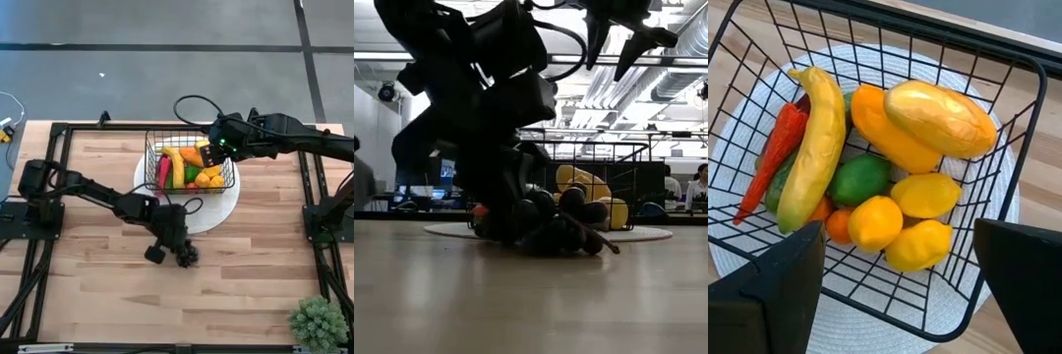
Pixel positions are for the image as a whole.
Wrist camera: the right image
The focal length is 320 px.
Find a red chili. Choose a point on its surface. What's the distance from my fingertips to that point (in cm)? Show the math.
Where the fingertips would meet: pixel (902, 232), depth ~ 10.9 cm
Red chili: pixel (772, 156), depth ~ 33.7 cm
Ahead = object depth - fingertip depth = 33.7 - 10.9 = 22.8 cm
Right of the fingertips ~ -11.5 cm
Down from the fingertips ~ -4.1 cm
Total distance = sqrt(ahead**2 + right**2 + down**2) = sqrt(22.8**2 + (-11.5)**2 + (-4.1)**2) = 25.9 cm
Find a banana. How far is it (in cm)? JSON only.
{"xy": [813, 148], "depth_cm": 31.3}
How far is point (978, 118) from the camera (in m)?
0.275
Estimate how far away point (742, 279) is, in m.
0.064
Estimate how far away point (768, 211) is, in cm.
35.3
